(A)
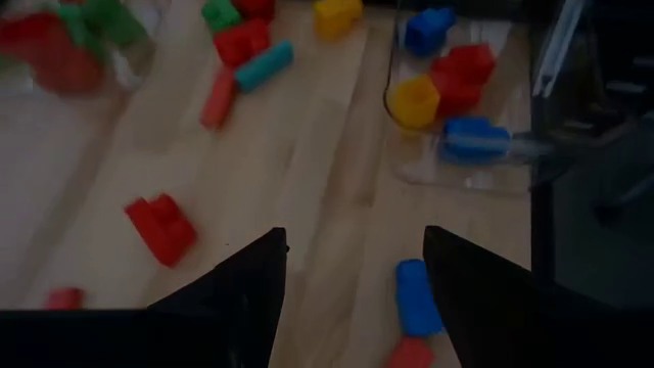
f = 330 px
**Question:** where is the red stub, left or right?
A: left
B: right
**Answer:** A

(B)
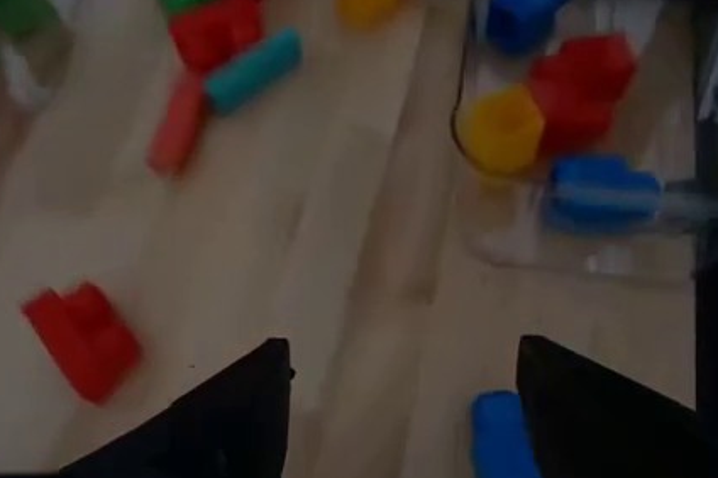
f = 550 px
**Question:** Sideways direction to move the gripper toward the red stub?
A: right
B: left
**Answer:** B

